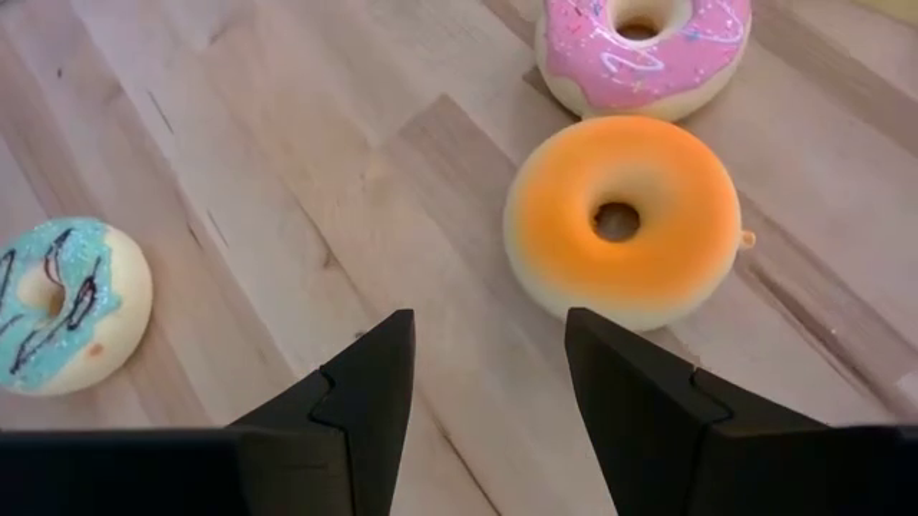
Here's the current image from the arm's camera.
To line the gripper up with the orange donut near x=628, y=217, it needs to move 56 mm right.
The remaining forward travel before the fingers are even with the orange donut near x=628, y=217 is 80 mm.
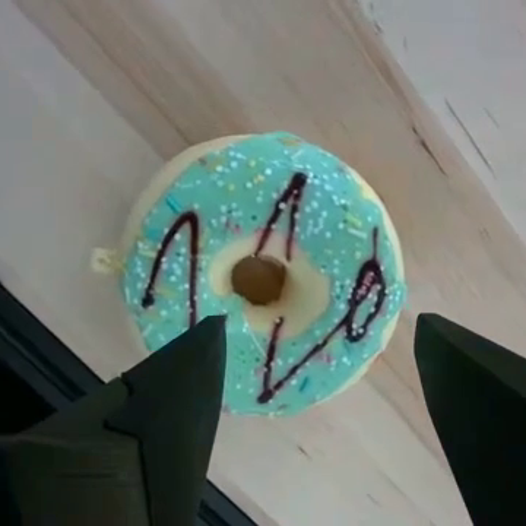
To line the gripper up with the turquoise-iced doughnut near x=265, y=269, it needs to move 17 mm left.
The remaining forward travel before the fingers are even with the turquoise-iced doughnut near x=265, y=269 is 28 mm.
